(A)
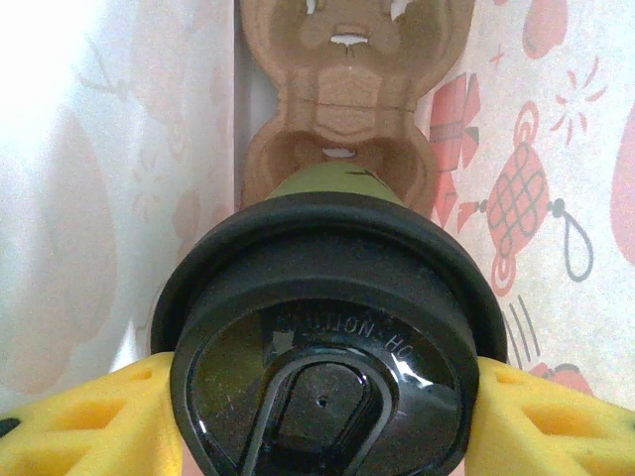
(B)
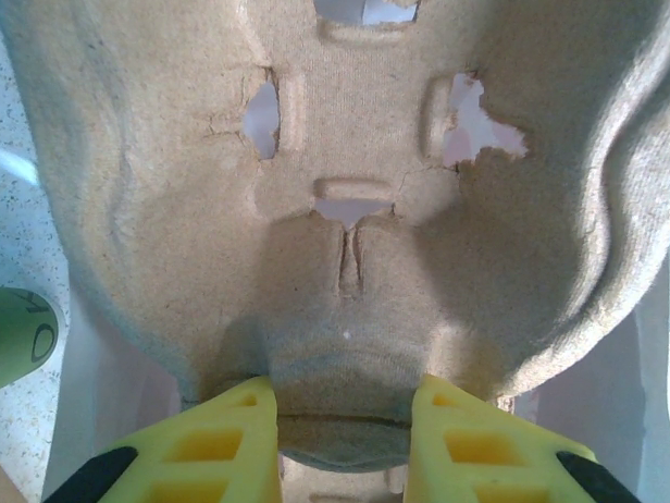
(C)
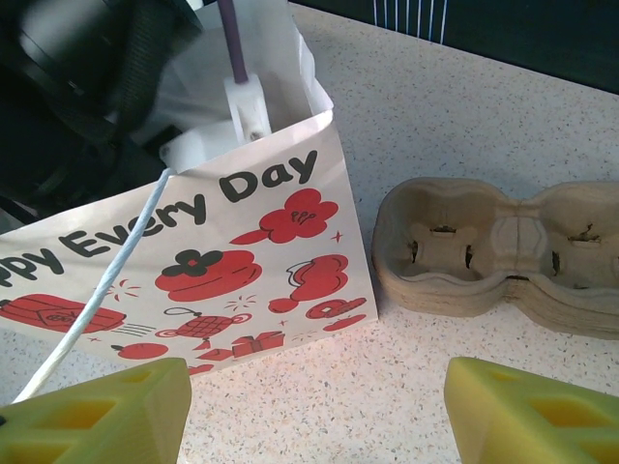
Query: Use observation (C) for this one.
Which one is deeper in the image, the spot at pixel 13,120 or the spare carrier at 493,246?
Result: The spare carrier at 493,246
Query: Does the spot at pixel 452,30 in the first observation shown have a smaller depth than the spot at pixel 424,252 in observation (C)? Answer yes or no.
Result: Yes
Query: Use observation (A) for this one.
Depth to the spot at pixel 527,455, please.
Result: Approx. 6.1 centimetres
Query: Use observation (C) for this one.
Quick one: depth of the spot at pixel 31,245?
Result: Approx. 15.2 centimetres
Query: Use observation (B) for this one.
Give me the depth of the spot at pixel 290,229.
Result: Approx. 10.5 centimetres
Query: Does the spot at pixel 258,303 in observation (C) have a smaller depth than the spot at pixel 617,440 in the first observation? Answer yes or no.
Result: No
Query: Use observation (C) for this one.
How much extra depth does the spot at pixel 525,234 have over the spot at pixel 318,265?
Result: Approx. 4.4 centimetres
